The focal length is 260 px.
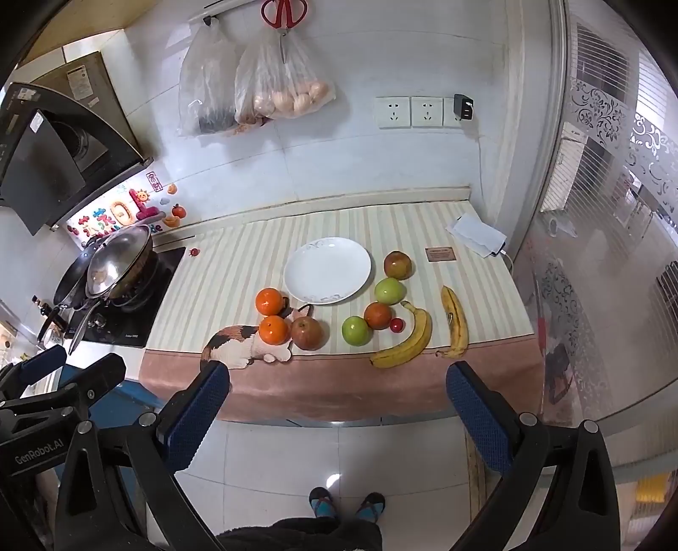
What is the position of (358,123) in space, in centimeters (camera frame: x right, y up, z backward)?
(5.8, 43.3, -59.0)

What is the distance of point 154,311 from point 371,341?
0.659 meters

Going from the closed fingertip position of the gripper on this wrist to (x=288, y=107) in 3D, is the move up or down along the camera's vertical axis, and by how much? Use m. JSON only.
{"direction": "up", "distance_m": 0.444}

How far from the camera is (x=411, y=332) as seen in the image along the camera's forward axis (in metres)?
0.520

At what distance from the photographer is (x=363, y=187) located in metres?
0.762

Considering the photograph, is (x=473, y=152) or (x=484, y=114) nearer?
(x=484, y=114)

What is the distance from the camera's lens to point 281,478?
3.230 feet

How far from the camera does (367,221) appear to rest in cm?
75.4

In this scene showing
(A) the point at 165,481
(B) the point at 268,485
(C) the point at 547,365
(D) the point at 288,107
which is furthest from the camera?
(B) the point at 268,485

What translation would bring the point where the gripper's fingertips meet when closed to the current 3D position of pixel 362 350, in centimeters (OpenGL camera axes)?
(5.1, -8.9, -38.3)

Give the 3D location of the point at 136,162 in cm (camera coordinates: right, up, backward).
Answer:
(-59.1, 37.1, -53.6)

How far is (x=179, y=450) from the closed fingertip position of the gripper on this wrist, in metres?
0.087

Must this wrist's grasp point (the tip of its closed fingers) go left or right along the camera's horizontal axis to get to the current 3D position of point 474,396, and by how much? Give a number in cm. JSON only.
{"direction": "right", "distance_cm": 5.2}

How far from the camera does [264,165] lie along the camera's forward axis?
27.27 inches

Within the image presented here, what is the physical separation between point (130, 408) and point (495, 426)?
5.554 ft

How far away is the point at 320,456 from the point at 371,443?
24.3cm

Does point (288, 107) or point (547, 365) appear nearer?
point (288, 107)

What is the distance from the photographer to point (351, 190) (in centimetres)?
77.1

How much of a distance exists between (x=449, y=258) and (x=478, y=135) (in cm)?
38.6

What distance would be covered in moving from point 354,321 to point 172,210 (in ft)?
2.569

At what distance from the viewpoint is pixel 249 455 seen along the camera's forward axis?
106.5cm

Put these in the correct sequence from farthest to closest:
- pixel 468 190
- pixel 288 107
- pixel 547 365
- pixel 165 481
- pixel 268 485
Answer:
1. pixel 268 485
2. pixel 468 190
3. pixel 547 365
4. pixel 288 107
5. pixel 165 481

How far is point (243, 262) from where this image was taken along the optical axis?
730 millimetres

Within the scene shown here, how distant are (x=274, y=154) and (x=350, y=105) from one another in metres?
0.255

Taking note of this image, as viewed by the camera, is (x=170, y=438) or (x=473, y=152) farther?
(x=473, y=152)

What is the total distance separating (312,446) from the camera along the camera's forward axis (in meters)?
1.070

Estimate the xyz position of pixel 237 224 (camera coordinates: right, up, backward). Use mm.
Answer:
(-342, 220, -848)
